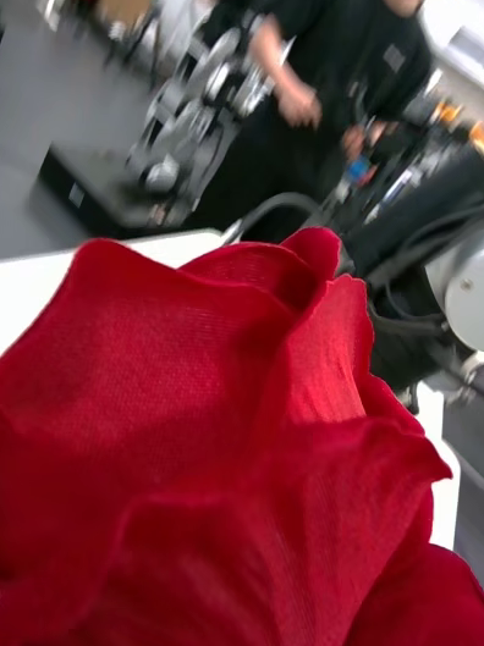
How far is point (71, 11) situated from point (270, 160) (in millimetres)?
4232

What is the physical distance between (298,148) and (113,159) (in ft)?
4.258

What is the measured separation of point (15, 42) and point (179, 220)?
88.18 inches

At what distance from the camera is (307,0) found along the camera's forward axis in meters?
1.371

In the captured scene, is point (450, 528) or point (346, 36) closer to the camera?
point (450, 528)

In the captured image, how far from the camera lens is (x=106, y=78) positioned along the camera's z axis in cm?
398.9

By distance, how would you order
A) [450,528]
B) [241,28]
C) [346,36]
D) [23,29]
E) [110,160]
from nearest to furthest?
[450,528] < [346,36] < [241,28] < [110,160] < [23,29]

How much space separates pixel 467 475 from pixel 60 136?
10.126 ft

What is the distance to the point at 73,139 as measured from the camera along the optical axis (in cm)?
284.3

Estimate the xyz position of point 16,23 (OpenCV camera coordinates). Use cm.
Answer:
(-174.5, -232.3, 363.9)

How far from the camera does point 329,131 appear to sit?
155.8 centimetres

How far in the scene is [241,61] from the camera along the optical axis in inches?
83.92

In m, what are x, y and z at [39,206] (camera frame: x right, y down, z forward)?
(-0.929, -0.534, 2.186)

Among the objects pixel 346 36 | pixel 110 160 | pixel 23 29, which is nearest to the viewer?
pixel 346 36

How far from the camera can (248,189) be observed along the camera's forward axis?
68.38 inches

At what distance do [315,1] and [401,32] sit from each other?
274 mm

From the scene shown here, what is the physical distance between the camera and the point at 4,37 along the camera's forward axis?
3.366 meters

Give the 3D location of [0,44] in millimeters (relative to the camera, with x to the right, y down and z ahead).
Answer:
(-1661, -1922, 3237)

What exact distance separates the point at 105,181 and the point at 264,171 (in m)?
0.976

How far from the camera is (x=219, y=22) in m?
2.001

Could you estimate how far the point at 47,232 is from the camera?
2.084 m

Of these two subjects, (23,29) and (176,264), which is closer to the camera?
(176,264)
